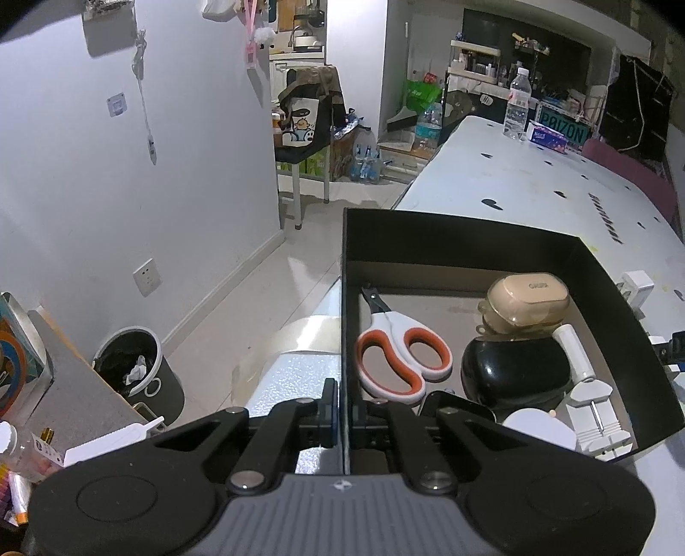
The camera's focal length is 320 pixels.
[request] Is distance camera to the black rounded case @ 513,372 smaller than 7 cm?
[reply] Nope
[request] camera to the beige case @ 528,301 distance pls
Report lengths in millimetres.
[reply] ~191 mm
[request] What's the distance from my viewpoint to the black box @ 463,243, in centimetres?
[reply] ~21.7 cm
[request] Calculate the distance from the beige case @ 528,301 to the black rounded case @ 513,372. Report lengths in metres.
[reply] ~0.058 m
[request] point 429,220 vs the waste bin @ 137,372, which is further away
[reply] The waste bin @ 137,372
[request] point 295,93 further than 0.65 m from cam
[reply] Yep
